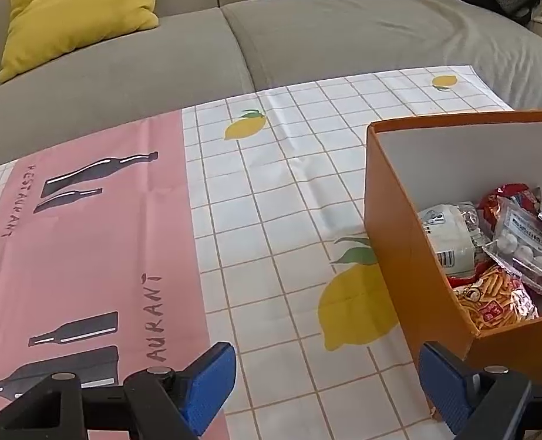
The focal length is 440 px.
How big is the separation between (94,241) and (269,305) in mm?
219

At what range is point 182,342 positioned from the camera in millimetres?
350

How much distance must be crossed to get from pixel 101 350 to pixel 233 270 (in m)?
0.142

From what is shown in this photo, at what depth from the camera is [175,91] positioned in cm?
72.5

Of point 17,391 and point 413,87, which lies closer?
point 17,391

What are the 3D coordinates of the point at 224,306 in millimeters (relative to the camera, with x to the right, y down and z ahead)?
(-41, 74, 373)

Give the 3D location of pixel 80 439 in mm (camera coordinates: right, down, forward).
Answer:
(-35, 38, 66)

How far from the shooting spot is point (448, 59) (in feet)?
2.449

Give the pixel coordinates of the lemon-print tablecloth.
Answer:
(265, 206)

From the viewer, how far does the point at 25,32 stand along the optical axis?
3.058 ft

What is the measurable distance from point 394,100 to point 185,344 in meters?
0.461

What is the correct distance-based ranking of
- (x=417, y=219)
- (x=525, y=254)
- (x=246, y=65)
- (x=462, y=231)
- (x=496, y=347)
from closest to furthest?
(x=496, y=347) < (x=417, y=219) < (x=525, y=254) < (x=462, y=231) < (x=246, y=65)

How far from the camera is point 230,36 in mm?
918

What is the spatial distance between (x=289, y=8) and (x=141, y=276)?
824 millimetres

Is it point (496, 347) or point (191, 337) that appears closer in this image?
point (496, 347)

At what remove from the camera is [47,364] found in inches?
13.58

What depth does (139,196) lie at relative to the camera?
50.7cm

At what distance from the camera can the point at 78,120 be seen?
2.294ft
